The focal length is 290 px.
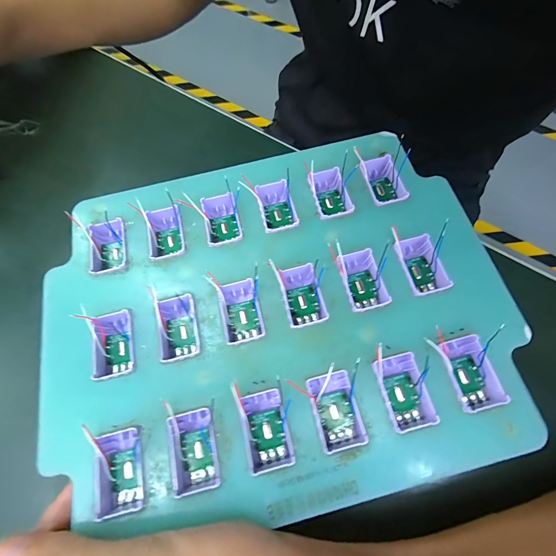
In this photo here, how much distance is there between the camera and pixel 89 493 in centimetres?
12.3

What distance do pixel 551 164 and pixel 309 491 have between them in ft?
7.180

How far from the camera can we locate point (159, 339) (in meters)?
0.145

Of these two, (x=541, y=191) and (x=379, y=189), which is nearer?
(x=379, y=189)

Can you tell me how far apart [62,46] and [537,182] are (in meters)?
2.155

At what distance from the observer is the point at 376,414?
0.420 ft

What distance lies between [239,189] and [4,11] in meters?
0.217

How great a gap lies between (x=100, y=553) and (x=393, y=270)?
16.5 cm

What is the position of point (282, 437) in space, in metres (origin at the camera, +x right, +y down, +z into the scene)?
(0.002, 0.072, 0.133)

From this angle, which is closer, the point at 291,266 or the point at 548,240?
the point at 291,266

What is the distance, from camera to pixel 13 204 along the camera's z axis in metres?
0.226

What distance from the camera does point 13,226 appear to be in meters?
0.226

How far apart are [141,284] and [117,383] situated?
1.96 inches

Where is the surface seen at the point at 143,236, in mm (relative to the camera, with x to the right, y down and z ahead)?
(-75, -23, 166)

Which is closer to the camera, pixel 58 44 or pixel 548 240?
pixel 58 44

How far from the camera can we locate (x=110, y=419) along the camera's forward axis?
0.440 ft

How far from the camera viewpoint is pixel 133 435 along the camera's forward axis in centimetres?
13.0

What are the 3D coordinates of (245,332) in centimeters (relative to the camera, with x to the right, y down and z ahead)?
(-1.7, 2.8, 15.3)

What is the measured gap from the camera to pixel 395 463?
0.120 metres

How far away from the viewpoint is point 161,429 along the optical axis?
13.1 cm

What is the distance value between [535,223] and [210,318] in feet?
6.774

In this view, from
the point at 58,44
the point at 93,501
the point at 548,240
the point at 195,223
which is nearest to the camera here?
the point at 93,501

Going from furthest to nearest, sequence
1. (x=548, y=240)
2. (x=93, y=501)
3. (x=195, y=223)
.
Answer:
1. (x=548, y=240)
2. (x=195, y=223)
3. (x=93, y=501)
